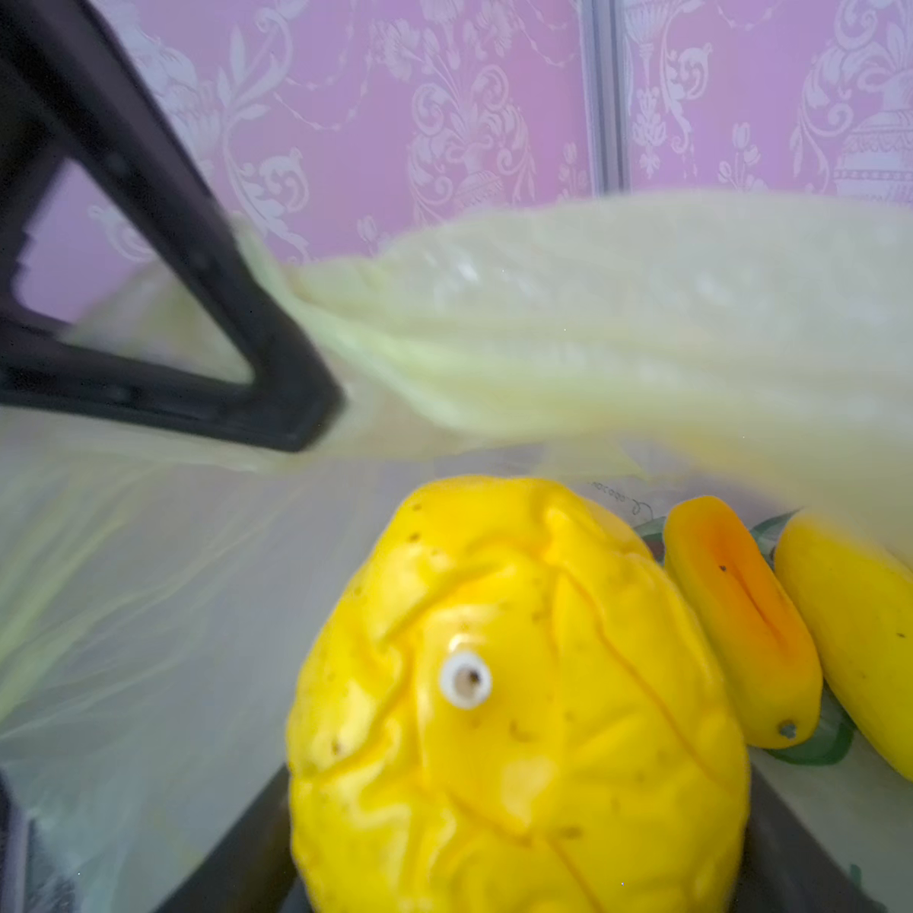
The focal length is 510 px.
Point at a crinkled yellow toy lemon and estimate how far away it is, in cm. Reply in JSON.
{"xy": [519, 765], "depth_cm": 5.5}
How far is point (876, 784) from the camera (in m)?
0.209
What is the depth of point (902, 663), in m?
0.203
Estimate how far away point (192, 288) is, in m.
0.084
